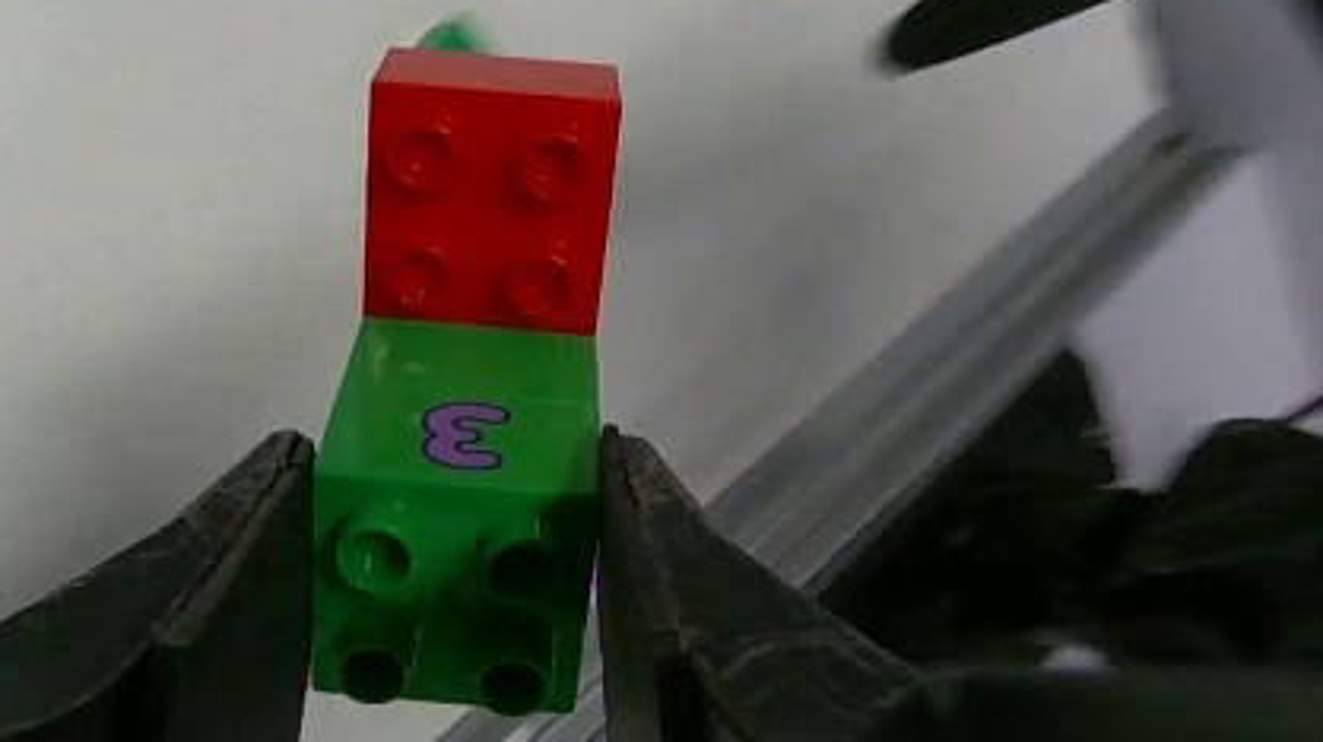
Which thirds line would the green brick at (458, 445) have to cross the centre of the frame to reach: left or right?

right

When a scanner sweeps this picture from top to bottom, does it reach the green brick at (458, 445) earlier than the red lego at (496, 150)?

no

